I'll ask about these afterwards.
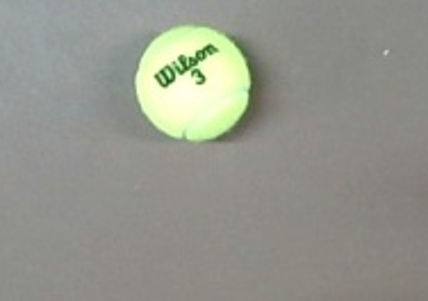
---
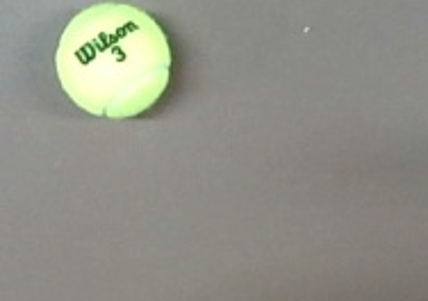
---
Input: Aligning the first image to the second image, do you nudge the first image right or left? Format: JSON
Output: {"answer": "left"}
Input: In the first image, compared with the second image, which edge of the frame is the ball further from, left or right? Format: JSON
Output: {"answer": "left"}
